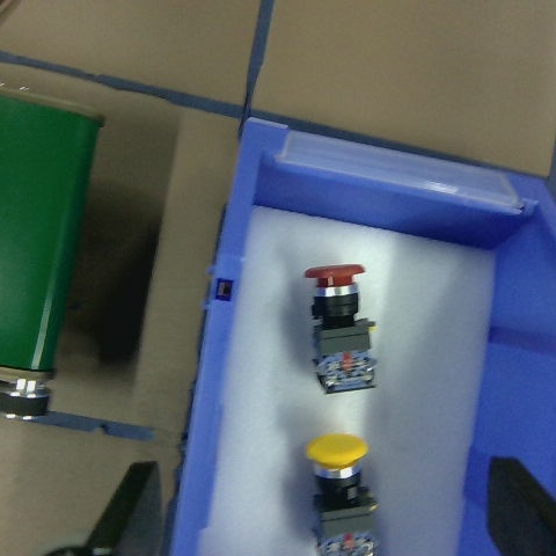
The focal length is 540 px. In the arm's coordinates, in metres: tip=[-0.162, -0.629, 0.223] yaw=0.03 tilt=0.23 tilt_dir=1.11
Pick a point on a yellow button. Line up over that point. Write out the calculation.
Yellow button: pixel (331, 451)
Where the gripper would land: (269, 392)
Gap right in the picture: about 0.036 m
Gap up in the picture: about -0.034 m
Picture right, in the arm's axes = (cos(yaw), sin(yaw)) = (cos(0.03), sin(0.03)) = (1.000, 0.030)
Picture up, in the arm's axes = (-sin(yaw), cos(yaw)) = (-0.030, 1.000)
Move = gap right * picture right + gap up * picture up = 0.036 * (1.000, 0.030) + (-0.034) * (-0.030, 1.000) = (0.037, -0.033) m
New position = tip + move = (-0.162, -0.629) + (0.037, -0.033) = (-0.125, -0.662) m
Distance to move = sqrt(0.037^2 + (-0.033)^2) = 0.050 m
Lined up to begin with (within 0.02 m)? 0.050 >= 0.02, so no
